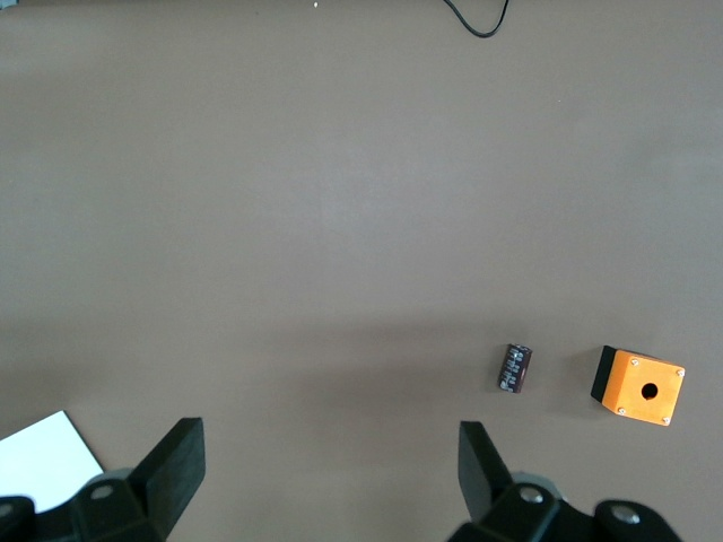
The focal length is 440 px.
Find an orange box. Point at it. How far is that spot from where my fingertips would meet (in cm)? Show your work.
Where the fingertips would meet: at (335, 431), depth ≈ 16.4 cm
Orange box: at (636, 384), depth ≈ 54.7 cm
Ahead = object depth - fingertip depth = 54.7 - 16.4 = 38.3 cm
Right of the fingertips ≈ 35.5 cm
Down from the fingertips ≈ 8.1 cm
Straight-line distance = sqrt(ahead^2 + right^2 + down^2) = sqrt(38.3^2 + 35.5^2 + 8.1^2) = 52.8 cm
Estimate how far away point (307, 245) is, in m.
0.606
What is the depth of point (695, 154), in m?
0.584
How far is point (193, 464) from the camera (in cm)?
14.3
